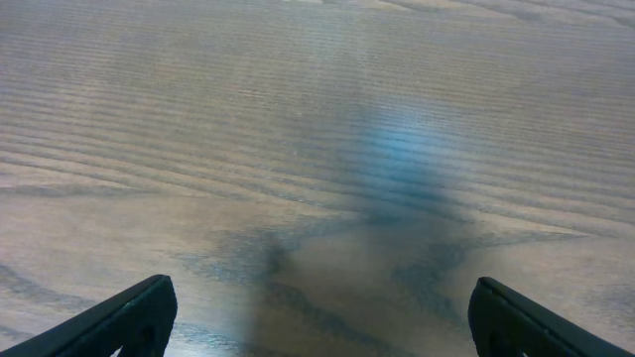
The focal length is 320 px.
How far into the scene is pixel column 395, row 46, counting from the camera?
A) 9.6 inches B) 17.9 inches

A) 9.6 inches

Compare the depth of pixel column 167, row 281 and pixel column 388, row 316; which is closer to the camera?
A) pixel column 388, row 316 B) pixel column 167, row 281

B) pixel column 167, row 281

Can you measure pixel column 546, row 263 to pixel column 365, row 234?
A) 3.9 inches B) 2.5 inches

A) 3.9 inches

How much is the distance from pixel column 167, row 281 to pixel column 163, row 156?
A) 5.1 inches B) 11.1 inches

A) 5.1 inches

How far is pixel column 395, row 46 to pixel column 416, row 179?
A) 2.5 inches B) 4.4 inches

B) 4.4 inches

Tell me if pixel column 546, row 263 is farther away than pixel column 163, row 156.
A) No B) Yes

A) No

